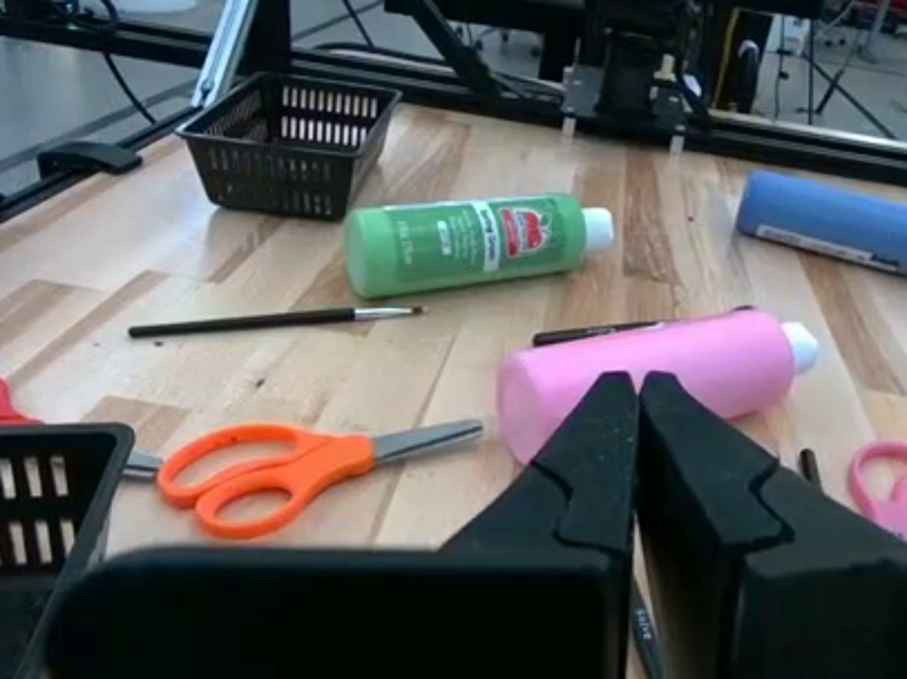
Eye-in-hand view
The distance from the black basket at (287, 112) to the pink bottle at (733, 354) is 0.42 metres.
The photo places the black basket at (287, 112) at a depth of 0.57 metres.
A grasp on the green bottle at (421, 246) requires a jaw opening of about 0.05 metres.
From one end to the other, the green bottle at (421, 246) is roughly 0.17 metres.
